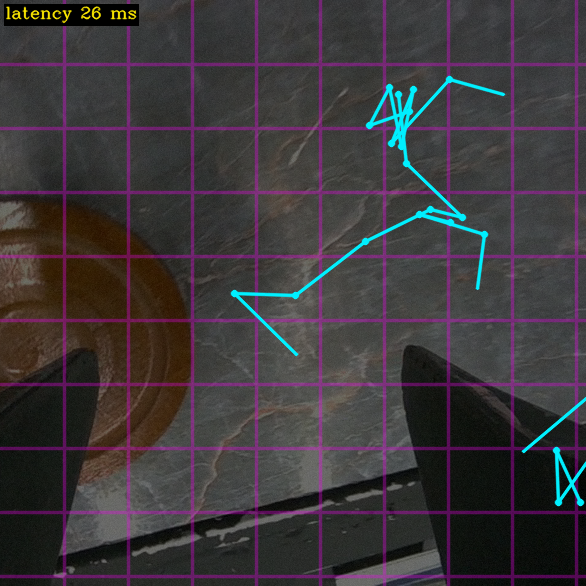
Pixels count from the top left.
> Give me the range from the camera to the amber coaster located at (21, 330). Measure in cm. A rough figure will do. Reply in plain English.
From where the picture was taken, the amber coaster located at (21, 330) is about 18 centimetres away.
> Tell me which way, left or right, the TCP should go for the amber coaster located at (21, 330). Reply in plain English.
To bring the tool in line with the amber coaster located at (21, 330), nudge it left.
